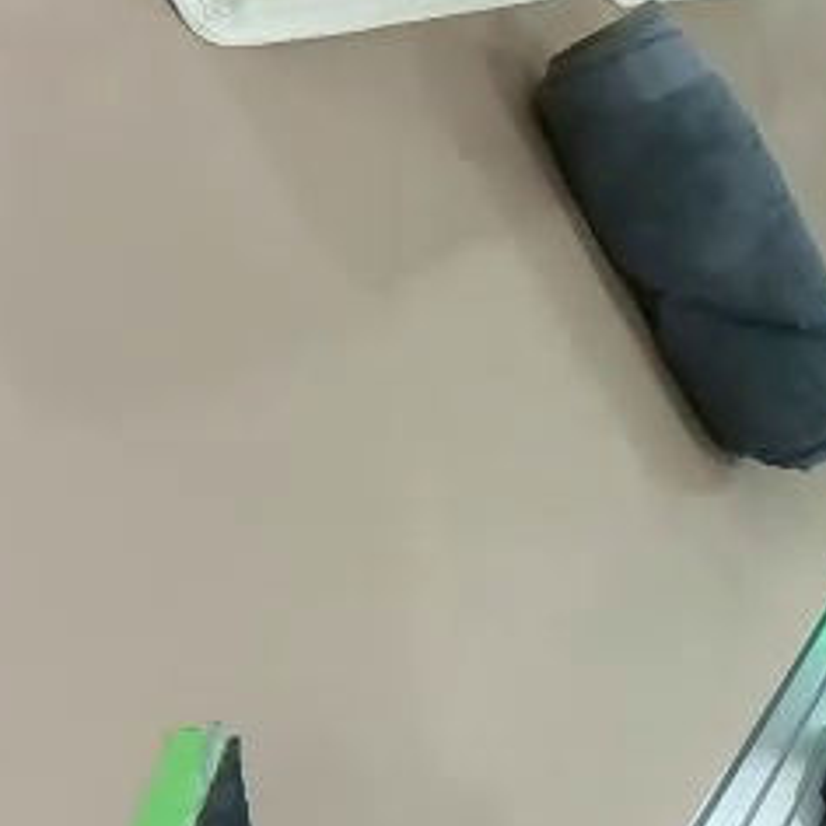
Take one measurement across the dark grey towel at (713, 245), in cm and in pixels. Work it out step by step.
Real size ≈ 7.9 cm
Edges: (633, 289), (793, 202)
Size in pixels = sqrt((793 - 633)^2 + (289 - 202)^2) = 182 px
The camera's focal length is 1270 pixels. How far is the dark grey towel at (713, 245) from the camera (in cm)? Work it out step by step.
Distance = focal length * real size / size in pixels = 1270 * 7.9 / 182 = 55.1 cm
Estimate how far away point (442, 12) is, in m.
0.514
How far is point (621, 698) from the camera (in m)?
0.447
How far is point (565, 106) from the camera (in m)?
0.524
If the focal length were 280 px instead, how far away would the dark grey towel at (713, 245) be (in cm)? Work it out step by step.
Distance = focal length * real size / size in pixels = 280 * 7.9 / 182 = 12.2 cm
